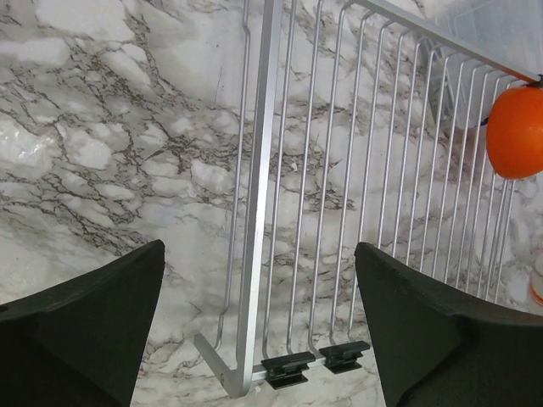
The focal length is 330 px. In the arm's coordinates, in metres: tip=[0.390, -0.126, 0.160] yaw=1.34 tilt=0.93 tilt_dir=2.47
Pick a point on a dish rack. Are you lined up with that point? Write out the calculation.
Dish rack: at (404, 182)
Going straight down, the gripper lands at: (178, 221)
Gap right in the image ≈ 0.269 m
Gap up in the image ≈ 0.034 m
Image right, in the arm's axes = (cos(yaw), sin(yaw)) = (cos(1.34), sin(1.34)) = (0.229, 0.973)
Image up, in the arm's axes = (-sin(yaw), cos(yaw)) = (-0.973, 0.229)
Move = gap right × image right + gap up × image up = 0.269 × (0.229, 0.973) + 0.034 × (-0.973, 0.229) = (0.029, 0.270) m
Goal = tip + move = (0.390, -0.126) + (0.029, 0.270) = (0.419, 0.144) m
Distance to move = √(0.029² + 0.270²) = 0.272 m
Lined up (within 0.02 m)? 0.272 ≥ 0.02, so no
